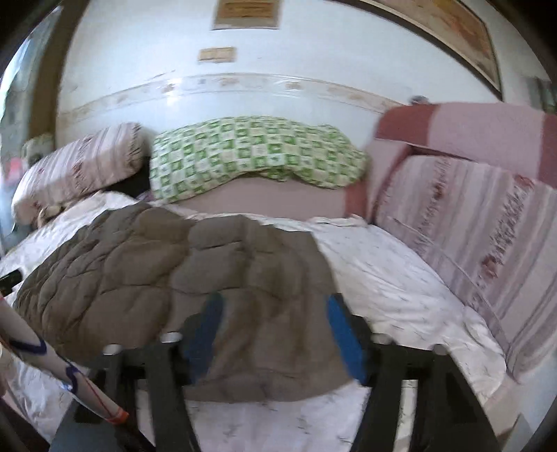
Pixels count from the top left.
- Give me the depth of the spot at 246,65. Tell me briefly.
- Around 74.2 cm.
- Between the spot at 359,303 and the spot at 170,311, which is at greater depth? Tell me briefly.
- It's the spot at 359,303.
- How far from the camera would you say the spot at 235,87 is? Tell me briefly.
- 79.0 cm or so.
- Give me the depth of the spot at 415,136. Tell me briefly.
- About 60.6 cm from the camera.
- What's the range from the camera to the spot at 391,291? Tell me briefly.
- It's 40.7 cm away.
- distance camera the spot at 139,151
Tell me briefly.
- It's roughly 68.1 cm from the lens.
